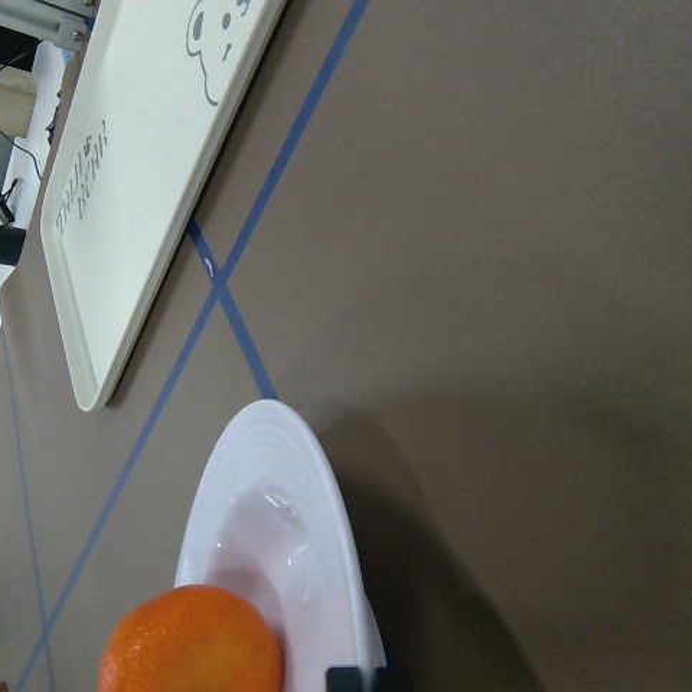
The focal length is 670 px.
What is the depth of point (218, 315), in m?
0.363
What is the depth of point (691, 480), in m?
0.161
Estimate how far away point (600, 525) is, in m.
0.178
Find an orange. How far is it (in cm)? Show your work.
Location: (199, 637)
Endpoints: (110, 637), (274, 637)
Size in the image = 274 - 110 = 164 px
Actual size ≈ 5.9 cm
Depth = focal length * actual size / size in the image = 670 * 5.9 / 164 = 24.1 cm
